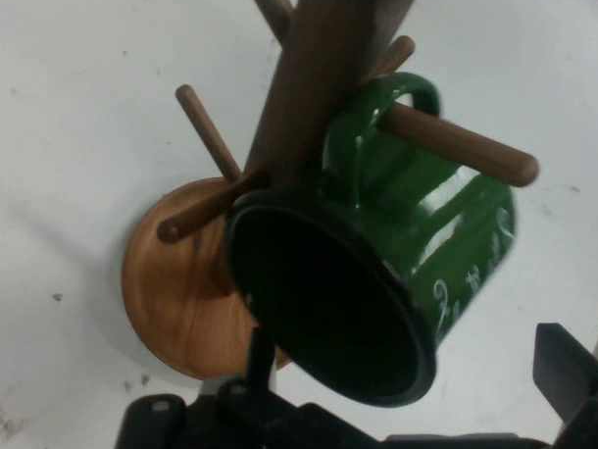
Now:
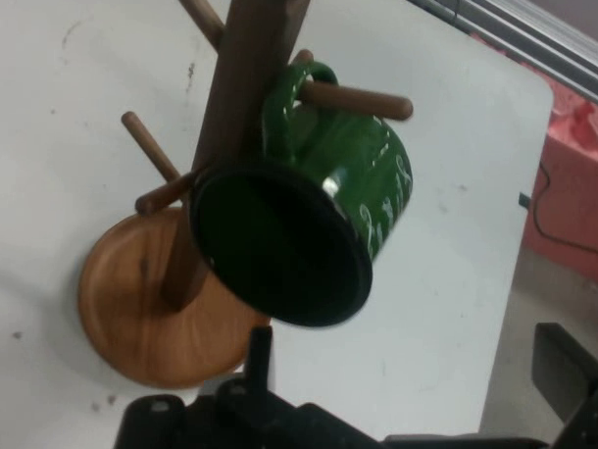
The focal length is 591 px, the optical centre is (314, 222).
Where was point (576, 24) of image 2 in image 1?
out of view
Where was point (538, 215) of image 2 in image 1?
out of view
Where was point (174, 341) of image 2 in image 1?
[217, 328]
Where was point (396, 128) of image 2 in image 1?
[506, 109]
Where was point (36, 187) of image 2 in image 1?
[98, 137]
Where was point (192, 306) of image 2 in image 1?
hidden
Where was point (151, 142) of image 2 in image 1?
[206, 124]
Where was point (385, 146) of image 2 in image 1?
[484, 194]
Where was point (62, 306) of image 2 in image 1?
[107, 271]
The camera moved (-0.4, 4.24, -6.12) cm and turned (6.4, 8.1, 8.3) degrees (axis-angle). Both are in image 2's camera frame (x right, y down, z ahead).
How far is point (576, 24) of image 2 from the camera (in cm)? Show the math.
Match in image 1: out of view, so can't triangulate
Estimated depth ≈ 111.4 cm
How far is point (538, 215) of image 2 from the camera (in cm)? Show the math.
Match in image 1: out of view, so can't triangulate
Estimated depth ≈ 131.2 cm
